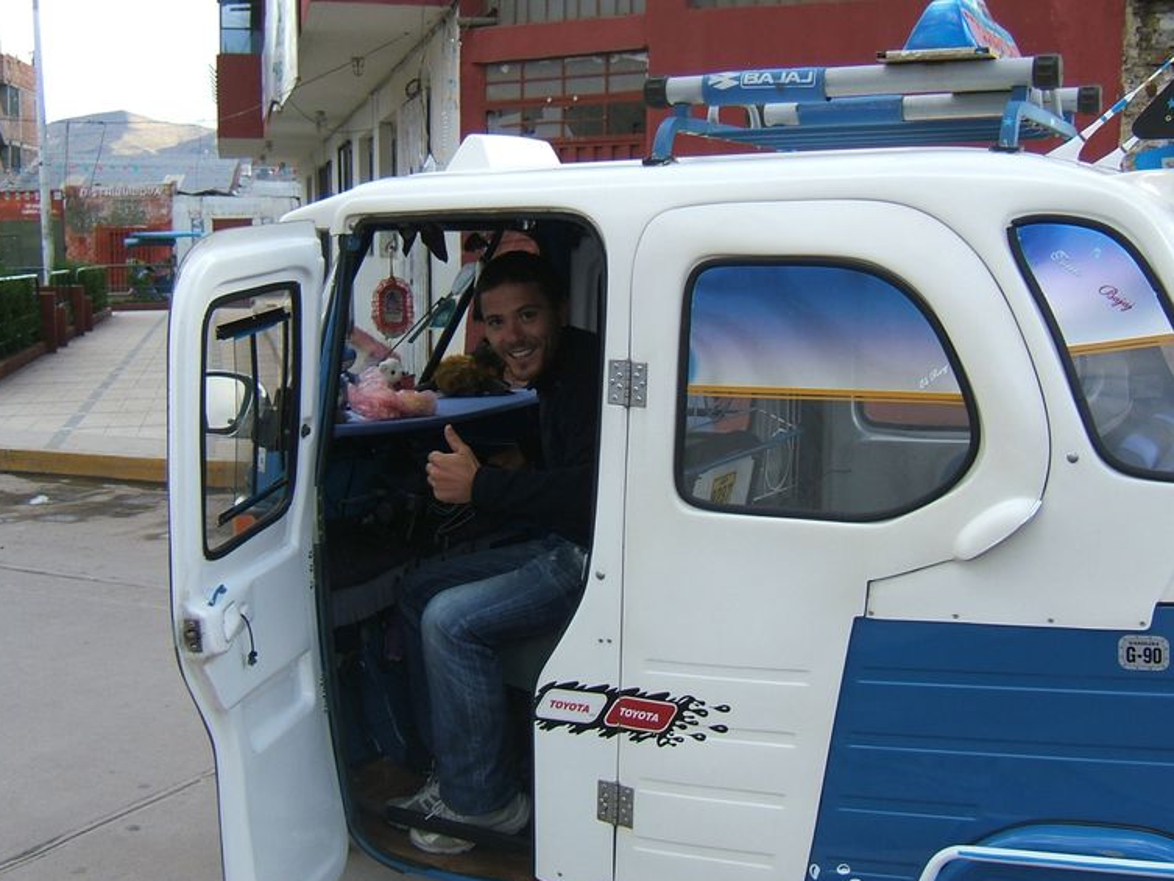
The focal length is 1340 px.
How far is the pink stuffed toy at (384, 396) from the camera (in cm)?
387.3
